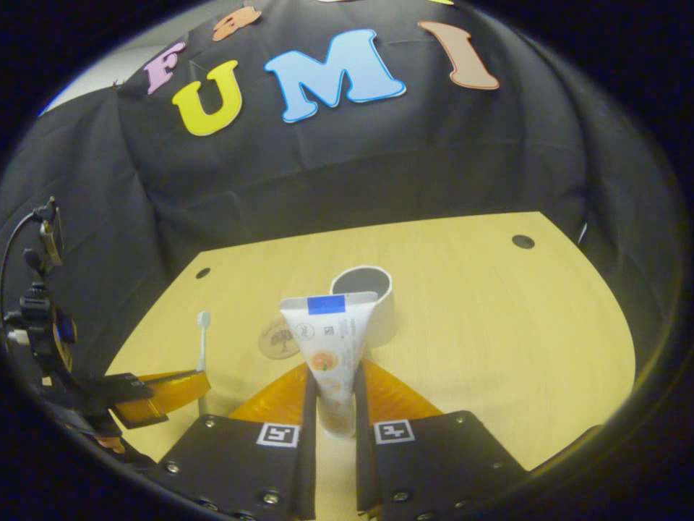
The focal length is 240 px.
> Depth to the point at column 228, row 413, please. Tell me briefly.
226 millimetres, roughly.
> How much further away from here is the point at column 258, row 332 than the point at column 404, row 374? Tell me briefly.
About 107 millimetres.
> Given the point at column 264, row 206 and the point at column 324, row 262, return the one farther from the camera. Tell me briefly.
I'd go with the point at column 264, row 206.
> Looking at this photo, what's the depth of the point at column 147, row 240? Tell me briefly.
718 millimetres from the camera.
